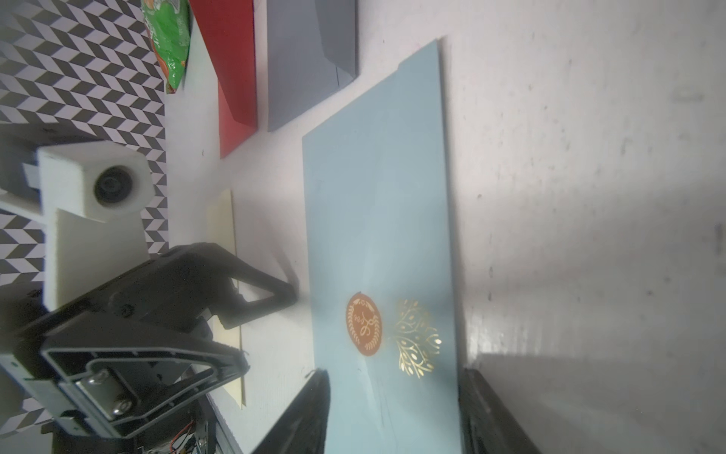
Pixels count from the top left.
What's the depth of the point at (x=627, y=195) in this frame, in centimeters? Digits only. 6.3
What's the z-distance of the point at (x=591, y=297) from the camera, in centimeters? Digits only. 6.9
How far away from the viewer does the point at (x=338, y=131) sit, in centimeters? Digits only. 14.1
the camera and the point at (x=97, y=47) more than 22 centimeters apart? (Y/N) Y.
